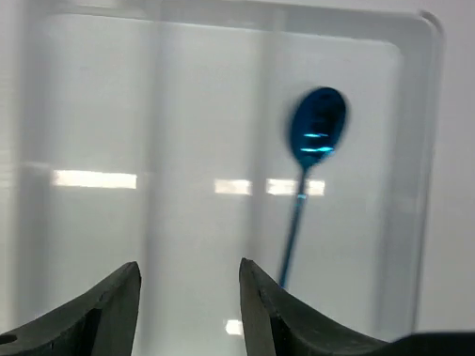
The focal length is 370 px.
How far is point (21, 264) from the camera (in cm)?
26.4
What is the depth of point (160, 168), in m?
0.26
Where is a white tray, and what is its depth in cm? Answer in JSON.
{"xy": [161, 96], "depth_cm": 25.6}
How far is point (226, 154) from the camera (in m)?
0.26
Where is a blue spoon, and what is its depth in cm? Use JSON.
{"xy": [318, 117], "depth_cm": 23.6}
